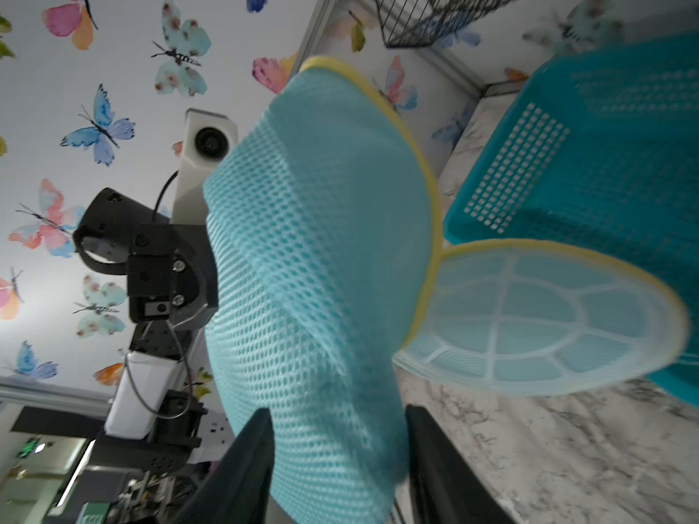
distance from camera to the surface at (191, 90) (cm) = 57.8
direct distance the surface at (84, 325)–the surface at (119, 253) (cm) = 63.6
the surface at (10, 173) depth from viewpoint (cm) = 53.6
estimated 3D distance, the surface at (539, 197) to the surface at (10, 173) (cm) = 96.8
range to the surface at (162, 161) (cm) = 60.8
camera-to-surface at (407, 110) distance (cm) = 71.0
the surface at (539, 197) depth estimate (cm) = 47.2
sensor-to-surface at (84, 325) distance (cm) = 65.4
